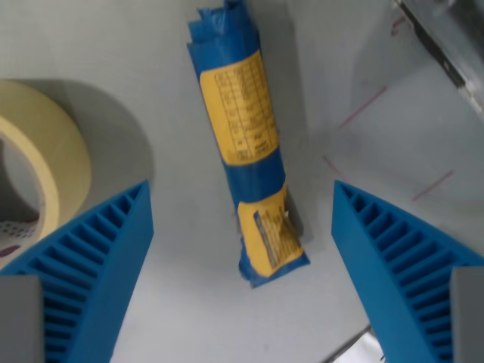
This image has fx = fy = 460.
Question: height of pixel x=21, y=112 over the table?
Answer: 34 mm

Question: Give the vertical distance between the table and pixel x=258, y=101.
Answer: 31 mm

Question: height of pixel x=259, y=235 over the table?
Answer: 32 mm

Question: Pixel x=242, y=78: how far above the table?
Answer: 34 mm

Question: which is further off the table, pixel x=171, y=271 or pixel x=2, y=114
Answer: pixel x=2, y=114

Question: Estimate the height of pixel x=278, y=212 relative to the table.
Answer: 29 mm

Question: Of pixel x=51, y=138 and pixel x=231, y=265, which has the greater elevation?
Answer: pixel x=51, y=138

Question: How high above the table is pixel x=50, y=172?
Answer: 48 mm

